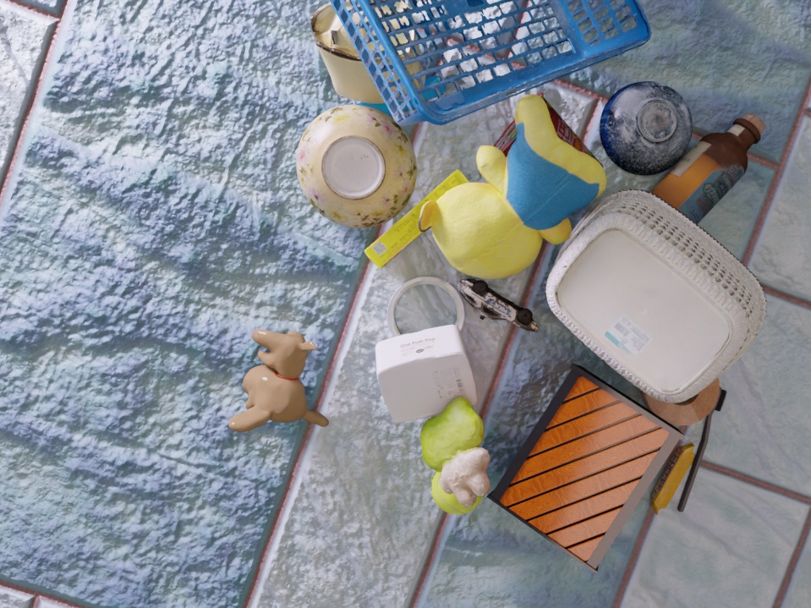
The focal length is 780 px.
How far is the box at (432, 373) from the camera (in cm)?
92.6
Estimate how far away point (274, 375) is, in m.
0.852
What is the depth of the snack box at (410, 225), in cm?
92.7
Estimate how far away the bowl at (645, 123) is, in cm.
92.9
